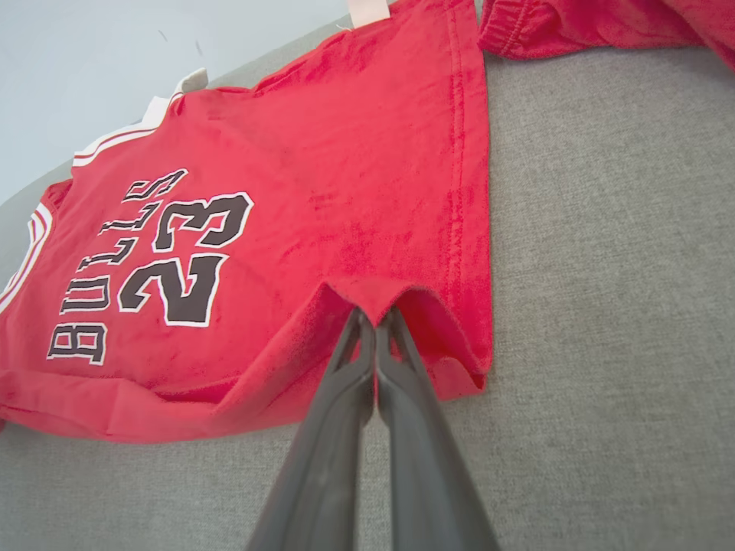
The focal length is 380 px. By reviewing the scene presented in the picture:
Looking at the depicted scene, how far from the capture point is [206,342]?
20.0 centimetres

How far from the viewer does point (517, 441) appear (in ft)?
0.380

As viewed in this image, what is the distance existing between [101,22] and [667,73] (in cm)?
66.0

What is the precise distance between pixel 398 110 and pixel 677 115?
135 mm

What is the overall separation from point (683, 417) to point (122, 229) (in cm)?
34.2

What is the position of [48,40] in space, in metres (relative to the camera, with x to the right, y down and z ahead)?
(-0.446, -0.329, 0.551)

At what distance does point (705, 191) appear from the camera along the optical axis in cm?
12.5

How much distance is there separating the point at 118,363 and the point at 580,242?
248mm

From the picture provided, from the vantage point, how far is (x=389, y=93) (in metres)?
0.232

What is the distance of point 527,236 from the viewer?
14.7 centimetres

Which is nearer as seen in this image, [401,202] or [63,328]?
[401,202]

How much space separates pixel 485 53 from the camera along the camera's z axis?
217mm

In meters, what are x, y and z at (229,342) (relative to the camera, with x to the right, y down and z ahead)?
(-0.070, 0.034, 0.193)

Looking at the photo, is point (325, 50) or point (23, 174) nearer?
point (325, 50)

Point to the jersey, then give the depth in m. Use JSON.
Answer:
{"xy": [129, 413], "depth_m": 0.187}

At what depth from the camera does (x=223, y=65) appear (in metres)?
0.558

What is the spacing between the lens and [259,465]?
156mm

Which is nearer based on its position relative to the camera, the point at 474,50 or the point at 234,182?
the point at 474,50
